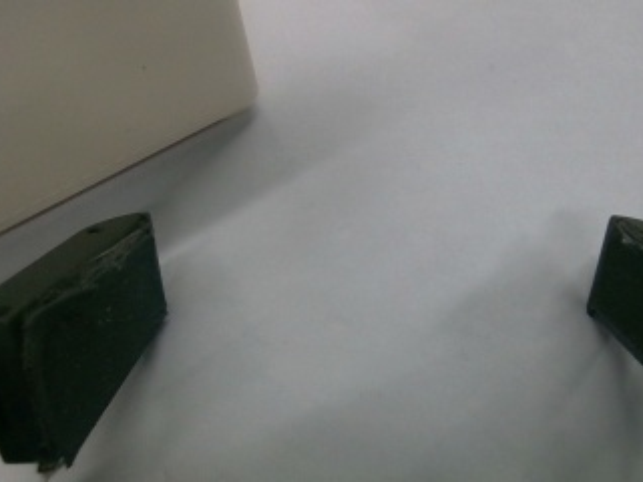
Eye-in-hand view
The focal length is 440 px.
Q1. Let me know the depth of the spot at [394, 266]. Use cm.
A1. 9.7 centimeters

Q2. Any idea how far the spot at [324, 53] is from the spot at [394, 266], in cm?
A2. 6.7 centimeters

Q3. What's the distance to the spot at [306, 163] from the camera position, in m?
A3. 0.109 meters

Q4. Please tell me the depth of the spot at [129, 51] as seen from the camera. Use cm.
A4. 8.8 centimeters

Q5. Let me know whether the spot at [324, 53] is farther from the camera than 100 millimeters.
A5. yes

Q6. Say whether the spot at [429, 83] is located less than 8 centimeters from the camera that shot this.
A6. no

